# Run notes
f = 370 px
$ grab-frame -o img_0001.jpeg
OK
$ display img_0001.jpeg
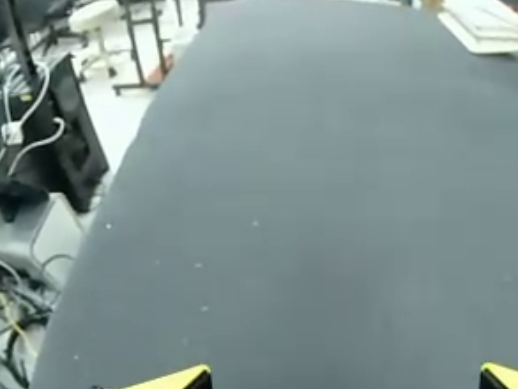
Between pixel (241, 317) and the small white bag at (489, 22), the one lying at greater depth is the small white bag at (489, 22).
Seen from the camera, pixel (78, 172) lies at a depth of 1320 mm.
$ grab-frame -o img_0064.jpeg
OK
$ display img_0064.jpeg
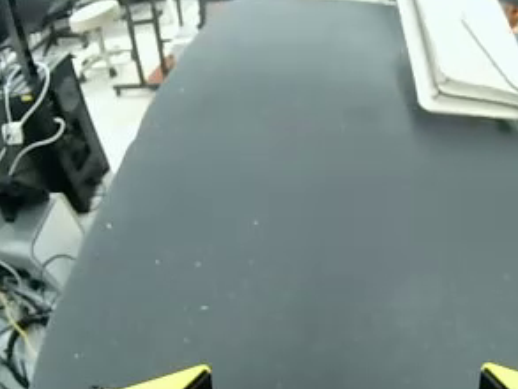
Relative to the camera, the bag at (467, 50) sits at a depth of 336 mm.
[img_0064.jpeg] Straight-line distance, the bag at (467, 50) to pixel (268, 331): 343 mm.
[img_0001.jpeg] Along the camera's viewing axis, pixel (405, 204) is 323 mm out.
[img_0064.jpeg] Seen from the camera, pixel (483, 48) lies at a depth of 336 mm.
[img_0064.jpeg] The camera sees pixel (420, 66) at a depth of 369 mm.
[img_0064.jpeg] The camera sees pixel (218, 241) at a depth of 311 mm.
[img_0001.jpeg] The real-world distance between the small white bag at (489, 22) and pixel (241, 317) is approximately 608 mm.
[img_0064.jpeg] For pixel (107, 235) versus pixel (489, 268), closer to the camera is pixel (489, 268).
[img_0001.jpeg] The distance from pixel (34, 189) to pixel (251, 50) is 819 mm.
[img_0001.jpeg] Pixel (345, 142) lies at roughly 386 mm from the camera.
